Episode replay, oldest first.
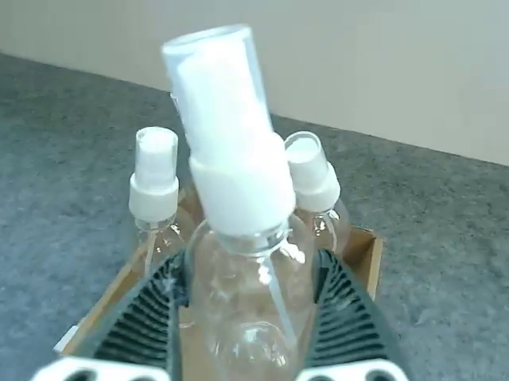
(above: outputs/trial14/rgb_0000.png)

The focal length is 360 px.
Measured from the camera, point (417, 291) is 26.5 centimetres away.
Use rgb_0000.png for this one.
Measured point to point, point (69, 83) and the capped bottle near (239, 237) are 47.4 centimetres apart.
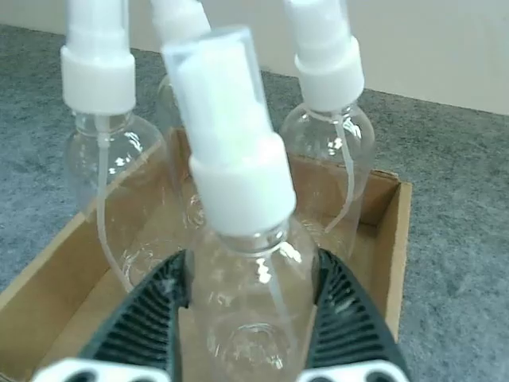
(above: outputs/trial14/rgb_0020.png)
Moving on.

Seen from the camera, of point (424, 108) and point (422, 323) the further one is point (424, 108).
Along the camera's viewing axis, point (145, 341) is 8.0 centimetres out.
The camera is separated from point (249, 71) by 7.4 centimetres.
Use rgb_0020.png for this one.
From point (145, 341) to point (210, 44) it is 6.4 centimetres.
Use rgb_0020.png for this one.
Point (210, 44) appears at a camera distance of 6.7 centimetres.
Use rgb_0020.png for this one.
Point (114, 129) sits 12.7 centimetres from the camera.
